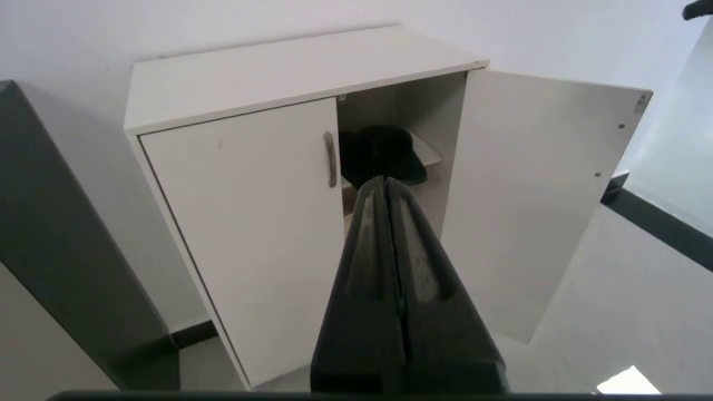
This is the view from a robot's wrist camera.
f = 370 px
<question>What depth would a depth sensor at the camera report for the spot at pixel (162, 93) (cm)? Number only.</question>
<answer>58.9</answer>
<question>In this image, is the spot at pixel (194, 209) over 100 cm away from the camera? Reply YES or NO.</question>
<answer>NO</answer>
<question>What is the depth value of the spot at pixel (392, 130) (cm)? Number only.</question>
<answer>87.3</answer>
<question>How far back from the lens is the spot at pixel (675, 36) (cm)? Number only.</question>
<answer>133.7</answer>
<question>I'd like to know the distance between the spot at pixel (162, 93) and the spot at pixel (603, 252). (in cm) Number only.</question>
<answer>162.5</answer>
<question>What depth does the camera see the spot at pixel (143, 183) at (cm)? Number only.</question>
<answer>85.0</answer>
